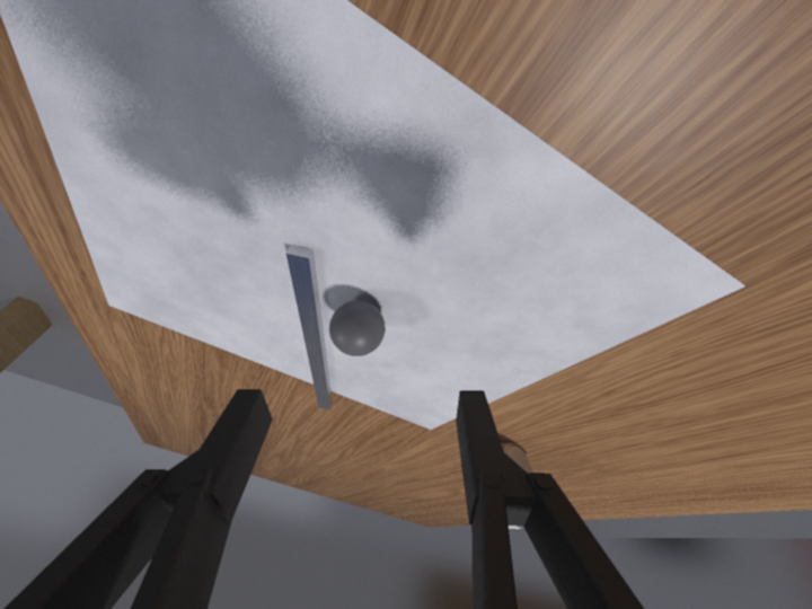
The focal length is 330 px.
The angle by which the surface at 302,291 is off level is 0°.
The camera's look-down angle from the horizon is 40°.
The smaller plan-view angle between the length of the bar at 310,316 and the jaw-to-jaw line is 82°.
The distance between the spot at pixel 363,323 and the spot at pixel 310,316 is 61 millimeters.
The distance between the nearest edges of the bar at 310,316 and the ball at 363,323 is 17 millimeters.
